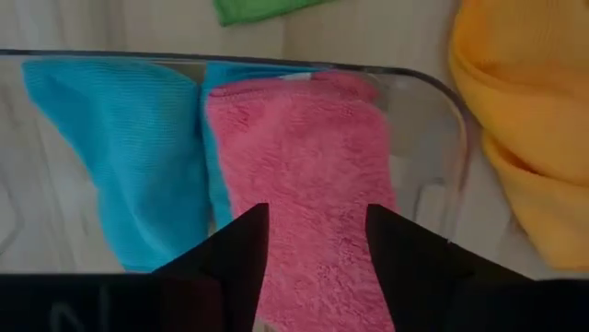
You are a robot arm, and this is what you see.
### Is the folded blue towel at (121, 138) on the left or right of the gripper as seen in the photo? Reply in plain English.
Relative to the end effector, the folded blue towel at (121, 138) falls on the left.

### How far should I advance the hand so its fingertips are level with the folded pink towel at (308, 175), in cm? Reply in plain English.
Along the tool axis, the folded pink towel at (308, 175) sits beyond the tool tip by 3.4 cm.

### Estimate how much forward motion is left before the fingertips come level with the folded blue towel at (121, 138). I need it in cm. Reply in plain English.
The approach-axis offset between the TCP and the folded blue towel at (121, 138) is 7.2 cm.

